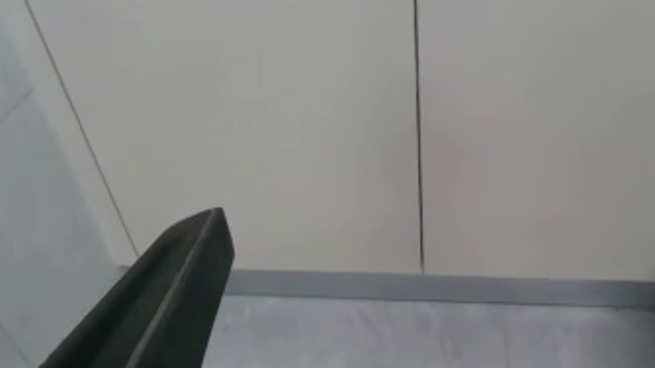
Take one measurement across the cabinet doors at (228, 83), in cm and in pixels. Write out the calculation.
Real size ≈ 41.5 cm
Edge pixels: (63, 83), (415, 83)
Size in pixels = 415 - 63 = 352 px
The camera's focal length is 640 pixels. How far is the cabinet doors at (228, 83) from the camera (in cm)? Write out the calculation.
Depth = focal length * real size / size in pixels = 640 * 41.5 / 352 = 75.5 cm
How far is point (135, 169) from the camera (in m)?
0.823
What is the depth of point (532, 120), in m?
0.740
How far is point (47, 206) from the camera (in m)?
0.781
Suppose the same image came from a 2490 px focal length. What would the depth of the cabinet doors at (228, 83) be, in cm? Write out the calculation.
Depth = focal length * real size / size in pixels = 2490 * 41.5 / 352 = 293.6 cm
